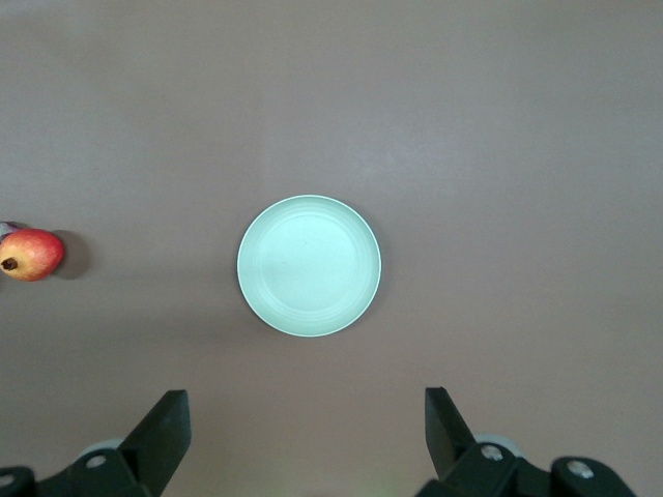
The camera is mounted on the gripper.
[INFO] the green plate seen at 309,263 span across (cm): 22.5
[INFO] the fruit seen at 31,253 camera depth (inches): 22.9
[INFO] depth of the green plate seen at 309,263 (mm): 648
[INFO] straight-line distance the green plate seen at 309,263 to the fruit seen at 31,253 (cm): 40.9
